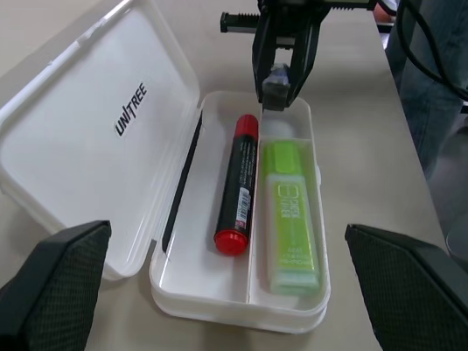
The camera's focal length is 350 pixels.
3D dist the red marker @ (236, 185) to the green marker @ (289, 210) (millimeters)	34
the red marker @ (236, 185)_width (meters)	0.02
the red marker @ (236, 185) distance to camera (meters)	0.21
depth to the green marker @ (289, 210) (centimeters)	20
